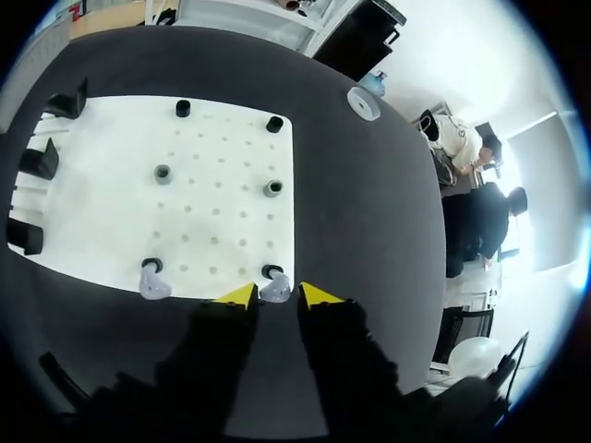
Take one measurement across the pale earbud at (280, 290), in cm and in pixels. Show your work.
Actual span ≈ 1.3 cm
Opposite edges: (268, 284), (289, 295)
Span in the image = √((289 - 268)² + (295 - 284)²) = 24 px
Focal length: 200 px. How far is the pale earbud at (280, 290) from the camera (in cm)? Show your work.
Distance = focal length × actual span / span in the image = 200 × 1.3 / 24 = 10.8 cm
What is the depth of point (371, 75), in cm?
114.9
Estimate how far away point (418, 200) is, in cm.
27.0
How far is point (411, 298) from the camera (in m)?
0.216
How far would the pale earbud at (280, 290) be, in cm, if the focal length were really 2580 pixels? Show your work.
Distance = focal length × actual span / span in the image = 2580 × 1.3 / 24 = 139.8 cm
